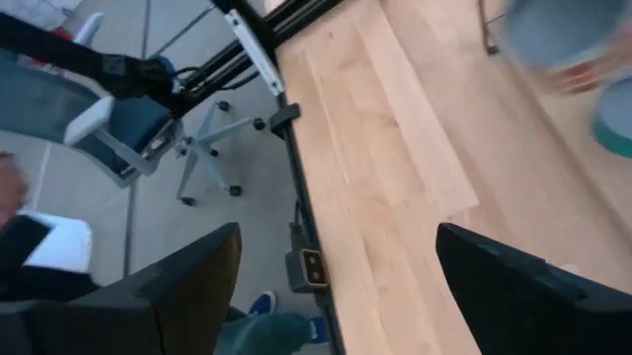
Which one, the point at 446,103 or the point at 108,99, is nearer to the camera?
the point at 446,103

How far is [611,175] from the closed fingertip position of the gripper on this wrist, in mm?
270

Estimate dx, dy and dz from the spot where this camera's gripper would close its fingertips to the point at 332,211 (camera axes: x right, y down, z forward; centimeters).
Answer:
(1.6, 2.3, 31.9)

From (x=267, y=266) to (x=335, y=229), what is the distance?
1.133 m

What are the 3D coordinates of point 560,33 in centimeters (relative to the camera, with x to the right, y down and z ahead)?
(23.8, -14.1, 30.5)

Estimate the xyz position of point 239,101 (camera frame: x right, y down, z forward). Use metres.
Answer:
(-0.449, -0.485, 1.971)

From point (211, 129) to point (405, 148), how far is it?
5.863 ft

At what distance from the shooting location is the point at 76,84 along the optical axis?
1.423 metres

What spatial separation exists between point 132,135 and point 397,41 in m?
1.263

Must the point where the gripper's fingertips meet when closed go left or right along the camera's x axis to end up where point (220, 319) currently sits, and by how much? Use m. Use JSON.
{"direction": "left", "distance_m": 0.036}

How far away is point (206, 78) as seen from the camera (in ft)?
2.233

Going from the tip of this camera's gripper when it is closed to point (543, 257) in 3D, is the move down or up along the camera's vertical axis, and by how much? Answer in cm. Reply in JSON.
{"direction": "down", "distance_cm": 5.4}

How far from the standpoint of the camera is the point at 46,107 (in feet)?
3.877

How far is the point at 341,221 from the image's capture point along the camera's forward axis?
0.417m

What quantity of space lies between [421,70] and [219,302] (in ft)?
1.373

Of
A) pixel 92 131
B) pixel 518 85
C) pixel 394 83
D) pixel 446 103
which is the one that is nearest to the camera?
pixel 518 85

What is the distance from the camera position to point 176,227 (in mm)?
1897

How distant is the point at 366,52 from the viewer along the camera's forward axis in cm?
48.5

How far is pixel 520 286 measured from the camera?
0.230 feet

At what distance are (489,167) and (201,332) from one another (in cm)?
34.6

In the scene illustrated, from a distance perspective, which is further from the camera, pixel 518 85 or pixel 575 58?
pixel 518 85

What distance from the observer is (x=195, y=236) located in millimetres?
1790

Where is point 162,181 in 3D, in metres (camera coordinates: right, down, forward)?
(-0.993, 0.013, 2.117)

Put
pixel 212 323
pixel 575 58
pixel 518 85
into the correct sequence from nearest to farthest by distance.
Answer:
1. pixel 212 323
2. pixel 575 58
3. pixel 518 85

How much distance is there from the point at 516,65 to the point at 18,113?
145.5cm

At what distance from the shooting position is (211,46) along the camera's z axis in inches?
93.59

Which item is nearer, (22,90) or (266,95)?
(22,90)
